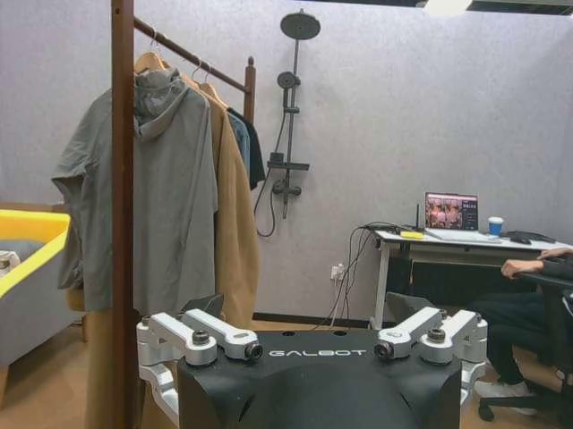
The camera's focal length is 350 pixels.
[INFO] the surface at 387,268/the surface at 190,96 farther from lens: The surface at 387,268.
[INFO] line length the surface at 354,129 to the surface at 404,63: 0.53m.
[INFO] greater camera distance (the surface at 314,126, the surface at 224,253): The surface at 314,126.
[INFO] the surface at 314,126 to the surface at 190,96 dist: 1.58m.
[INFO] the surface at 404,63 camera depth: 2.29m.
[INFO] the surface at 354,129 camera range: 2.35m.
